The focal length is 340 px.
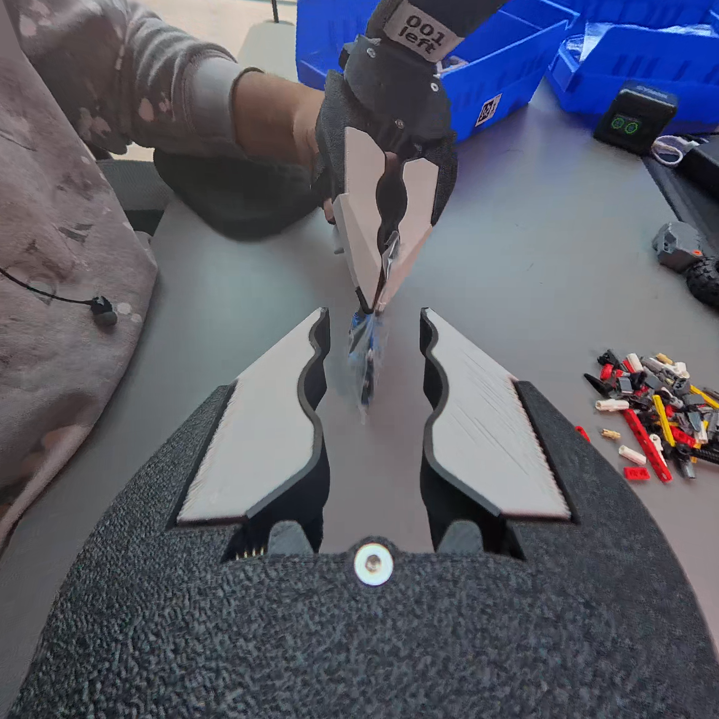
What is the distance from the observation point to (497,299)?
31.6cm

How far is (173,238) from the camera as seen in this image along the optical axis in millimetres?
331

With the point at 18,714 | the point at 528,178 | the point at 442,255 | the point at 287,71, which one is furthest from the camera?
the point at 287,71

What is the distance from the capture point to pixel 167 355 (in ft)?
0.907

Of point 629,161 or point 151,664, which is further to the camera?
point 629,161

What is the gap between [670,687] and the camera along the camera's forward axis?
0.139 feet

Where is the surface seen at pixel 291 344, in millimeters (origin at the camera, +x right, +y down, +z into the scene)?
(-22, -5, 111)

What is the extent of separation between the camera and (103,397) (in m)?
0.242

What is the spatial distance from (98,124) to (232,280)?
0.191 metres

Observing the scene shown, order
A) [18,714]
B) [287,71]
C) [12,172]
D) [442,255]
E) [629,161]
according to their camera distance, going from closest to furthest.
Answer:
1. [18,714]
2. [12,172]
3. [442,255]
4. [629,161]
5. [287,71]

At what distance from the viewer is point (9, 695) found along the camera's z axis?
189 mm

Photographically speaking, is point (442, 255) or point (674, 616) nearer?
point (674, 616)

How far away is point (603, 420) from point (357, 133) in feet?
0.907

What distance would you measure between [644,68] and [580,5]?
20.2cm

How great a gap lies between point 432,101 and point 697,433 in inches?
12.24

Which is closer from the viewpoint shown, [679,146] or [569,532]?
[569,532]

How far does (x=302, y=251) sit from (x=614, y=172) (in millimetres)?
423

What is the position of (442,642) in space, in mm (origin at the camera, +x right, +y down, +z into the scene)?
(11, 36, 45)

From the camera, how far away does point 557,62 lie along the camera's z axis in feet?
1.526

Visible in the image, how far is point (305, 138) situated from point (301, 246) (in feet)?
0.318

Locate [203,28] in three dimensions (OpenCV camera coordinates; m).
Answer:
(-0.913, -1.950, 1.965)

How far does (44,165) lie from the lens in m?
0.238

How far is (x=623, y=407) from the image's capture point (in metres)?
0.265
